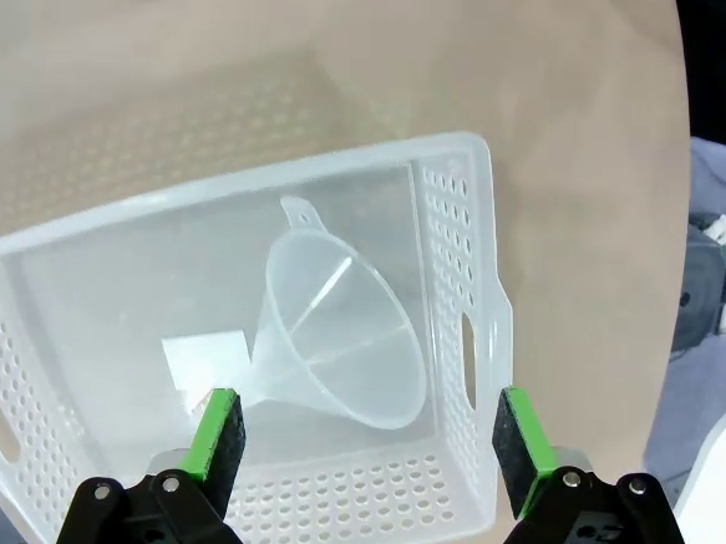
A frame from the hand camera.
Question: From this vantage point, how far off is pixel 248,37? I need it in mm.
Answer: 202

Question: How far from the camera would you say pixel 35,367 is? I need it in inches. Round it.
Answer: 9

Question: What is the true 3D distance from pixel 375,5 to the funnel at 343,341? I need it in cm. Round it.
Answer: 19

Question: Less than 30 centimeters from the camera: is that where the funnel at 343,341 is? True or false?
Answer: True.

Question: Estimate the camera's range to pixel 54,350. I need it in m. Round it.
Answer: 0.24

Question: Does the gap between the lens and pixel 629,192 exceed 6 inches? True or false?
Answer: True.

